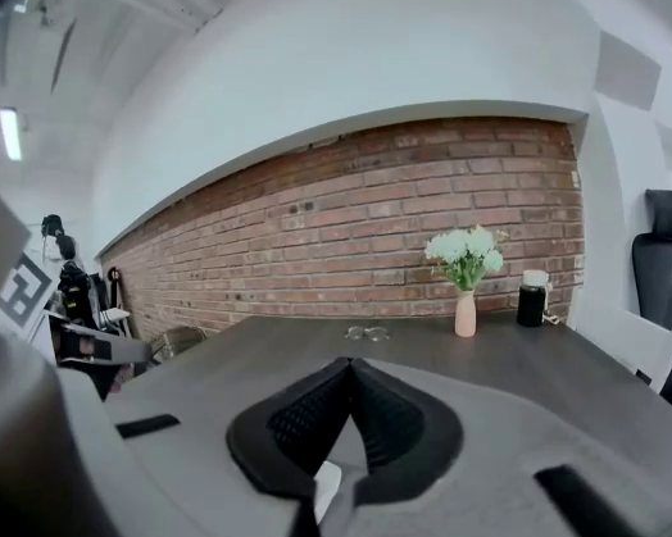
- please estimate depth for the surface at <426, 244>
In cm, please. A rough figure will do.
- 60 centimetres.
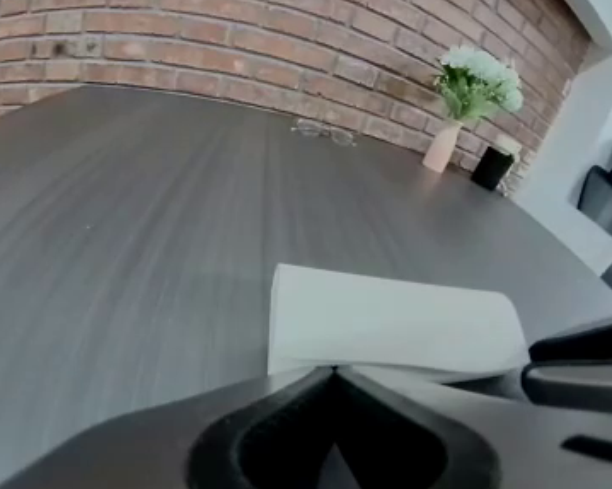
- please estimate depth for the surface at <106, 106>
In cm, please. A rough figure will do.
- 35 centimetres.
